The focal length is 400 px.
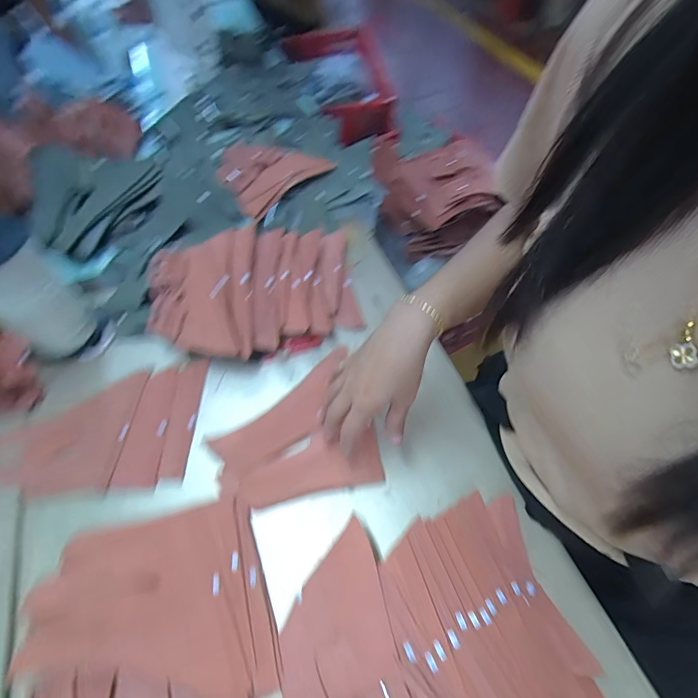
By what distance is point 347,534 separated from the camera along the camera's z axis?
38.5 cm

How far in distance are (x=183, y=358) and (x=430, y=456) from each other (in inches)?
13.33

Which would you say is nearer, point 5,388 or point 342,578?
point 342,578

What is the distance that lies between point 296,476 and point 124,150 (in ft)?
2.138

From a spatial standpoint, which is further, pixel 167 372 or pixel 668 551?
pixel 167 372

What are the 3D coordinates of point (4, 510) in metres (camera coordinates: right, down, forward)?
(-0.392, 0.183, 0.460)

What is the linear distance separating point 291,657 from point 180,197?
0.606 m

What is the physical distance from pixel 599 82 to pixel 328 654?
0.437 metres

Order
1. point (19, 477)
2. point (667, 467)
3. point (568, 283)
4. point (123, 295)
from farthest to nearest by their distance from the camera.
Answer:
point (123, 295) > point (19, 477) > point (568, 283) > point (667, 467)

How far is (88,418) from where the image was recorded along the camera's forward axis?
1.626 ft

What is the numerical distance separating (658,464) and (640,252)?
0.105 meters

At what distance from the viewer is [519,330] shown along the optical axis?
260 millimetres

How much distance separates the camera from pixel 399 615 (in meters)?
0.345

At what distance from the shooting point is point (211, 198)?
2.002ft

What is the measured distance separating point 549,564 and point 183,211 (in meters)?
0.642

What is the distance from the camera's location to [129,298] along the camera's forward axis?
1.924ft

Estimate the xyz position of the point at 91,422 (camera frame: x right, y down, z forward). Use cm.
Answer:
(-31.4, 8.9, 49.3)

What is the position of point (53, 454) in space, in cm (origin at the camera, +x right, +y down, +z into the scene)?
(-35.4, 12.7, 48.4)

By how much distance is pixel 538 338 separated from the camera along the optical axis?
9.84 inches

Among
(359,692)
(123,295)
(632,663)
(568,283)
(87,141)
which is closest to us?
(568,283)

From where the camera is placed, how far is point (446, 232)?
2.743ft

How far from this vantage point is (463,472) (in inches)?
17.35

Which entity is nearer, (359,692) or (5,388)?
(359,692)
